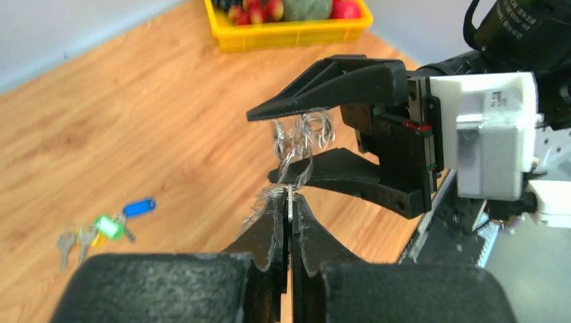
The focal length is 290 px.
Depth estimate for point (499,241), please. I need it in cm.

53.8 cm

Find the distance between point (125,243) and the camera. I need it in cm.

43.0 cm

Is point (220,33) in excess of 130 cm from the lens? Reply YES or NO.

NO

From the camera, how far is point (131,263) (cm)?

3.3 cm

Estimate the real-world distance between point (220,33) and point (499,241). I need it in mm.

668 mm

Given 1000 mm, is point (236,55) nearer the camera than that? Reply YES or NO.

YES

